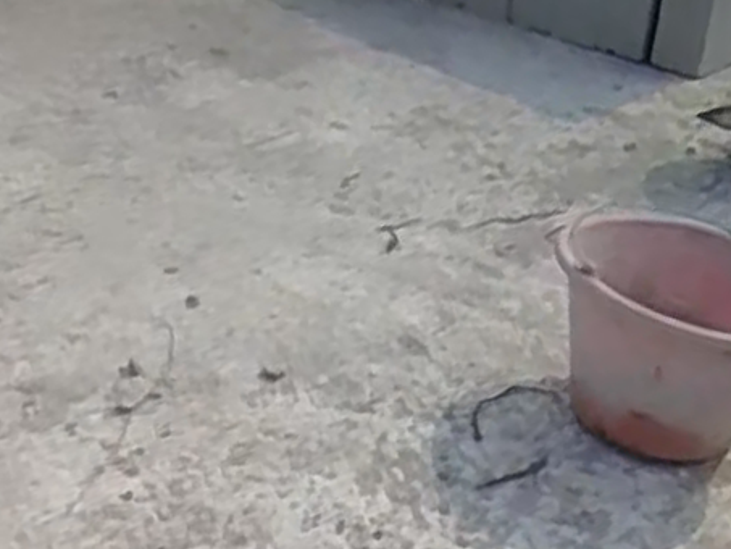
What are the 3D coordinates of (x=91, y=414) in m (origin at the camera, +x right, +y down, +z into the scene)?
(-0.247, 0.126, 1.039)

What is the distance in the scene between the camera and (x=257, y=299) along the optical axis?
123.2 centimetres

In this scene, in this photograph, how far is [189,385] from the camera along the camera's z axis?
108.5 cm

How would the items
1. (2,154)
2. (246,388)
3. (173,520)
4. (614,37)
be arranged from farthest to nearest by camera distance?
1. (614,37)
2. (2,154)
3. (246,388)
4. (173,520)

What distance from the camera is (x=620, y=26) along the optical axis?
202.8cm

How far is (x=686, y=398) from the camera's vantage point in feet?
3.16

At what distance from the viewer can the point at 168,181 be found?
4.884 feet

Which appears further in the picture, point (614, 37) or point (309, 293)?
point (614, 37)

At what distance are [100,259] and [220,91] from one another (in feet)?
1.81

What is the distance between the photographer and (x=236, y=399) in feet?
3.50

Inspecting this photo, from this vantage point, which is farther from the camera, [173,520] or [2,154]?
[2,154]

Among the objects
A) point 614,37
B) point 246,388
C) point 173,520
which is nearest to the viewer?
point 173,520

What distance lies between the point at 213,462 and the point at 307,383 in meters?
0.15

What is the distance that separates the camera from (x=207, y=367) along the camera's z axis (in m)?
1.11

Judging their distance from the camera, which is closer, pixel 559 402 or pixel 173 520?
pixel 173 520

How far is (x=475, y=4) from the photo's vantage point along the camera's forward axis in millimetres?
2177

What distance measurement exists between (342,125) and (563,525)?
89.0 centimetres

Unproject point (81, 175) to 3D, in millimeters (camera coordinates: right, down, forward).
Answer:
(-361, -126, 1474)

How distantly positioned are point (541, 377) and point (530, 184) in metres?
0.45

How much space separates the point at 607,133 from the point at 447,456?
86.3 cm

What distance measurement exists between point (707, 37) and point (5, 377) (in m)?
1.36

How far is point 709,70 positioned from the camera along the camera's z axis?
197.5cm

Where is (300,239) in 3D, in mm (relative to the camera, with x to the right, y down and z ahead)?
(-76, -41, 1362)
